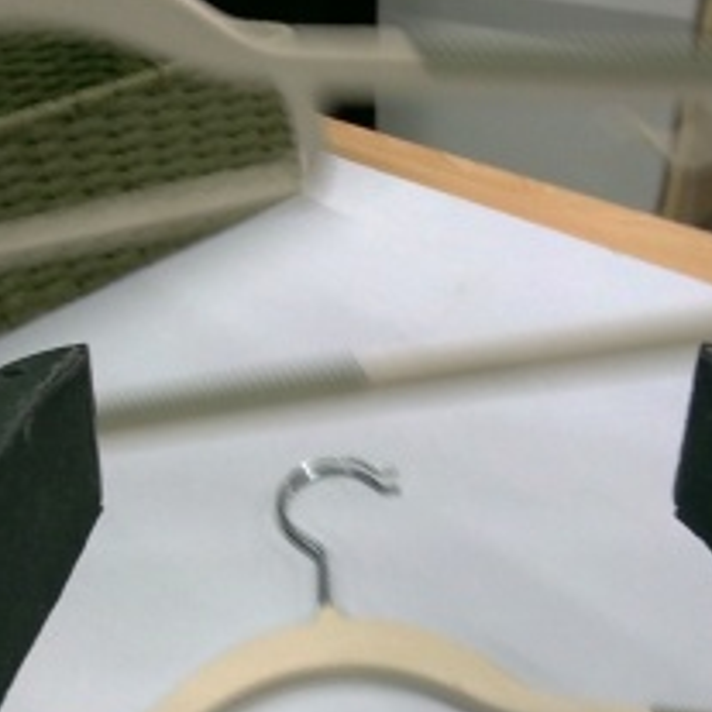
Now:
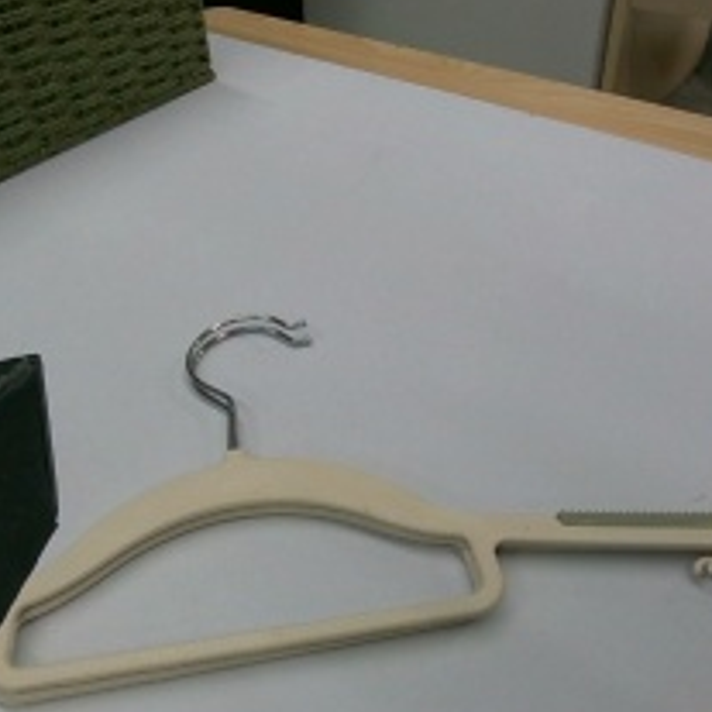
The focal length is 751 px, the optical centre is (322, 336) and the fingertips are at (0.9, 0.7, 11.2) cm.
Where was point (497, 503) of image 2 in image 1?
[590, 688]
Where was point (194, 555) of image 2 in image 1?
out of view
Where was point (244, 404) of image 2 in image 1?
[335, 553]
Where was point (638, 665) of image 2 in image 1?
out of view
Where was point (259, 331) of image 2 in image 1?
[349, 474]
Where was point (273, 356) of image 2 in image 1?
[363, 501]
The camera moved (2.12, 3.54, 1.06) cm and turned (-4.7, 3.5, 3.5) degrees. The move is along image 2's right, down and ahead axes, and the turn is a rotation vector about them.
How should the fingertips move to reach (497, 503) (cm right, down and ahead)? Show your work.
In image 1: (590, 688)
Lens distortion: small
Corrected for the turn = (590, 688) rotated by (4.7, -3.5, -3.5) degrees = (549, 595)
Parallax in y = 595 - 503 = 92 px
Pixels from centre = 595 - 336 = 259 px
Depth = (focal length × move down - pixels from centre × move ahead) / parallax = (751 × 3.54 - 259 × 1.06) / 92 = (2658.54 - 274.54) / 92 = 2384 / 92 = 25.9 cm
Right of the camera = (x - centre x) × depth / focal length = (497 - 322) × 25.9 / 751 = 6.0 cm
Down from the camera = (y - centre y) × depth / focal length = (503 - 336) × 25.9 / 751 = 5.8 cm
From the fingertips = (right, down, depth) - fingertips = (6.0, 5.8, 25.9) - (0.9, 0.7, 11.2) = (5.1, 5.1, 14.7) cm
Would the fingertips close on that exact spot? no
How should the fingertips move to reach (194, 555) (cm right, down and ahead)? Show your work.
In image 1: out of view, so can't triangulate
Estimated depth ≈ 24.7 cm
Right of the camera = (x - centre x) × depth / focal length = (194 - 322) × 24.7 / 751 = -4.2 cm
Down from the camera = (y - centre y) × depth / focal length = (555 - 336) × 24.7 / 751 = 7.2 cm
From the fingertips = (right, down, depth) - fingertips = (-4.2, 7.2, 24.7) - (0.9, 0.7, 11.2) = (-5.1, 6.5, 13.5) cm
Would the fingertips close on that exact spot? no
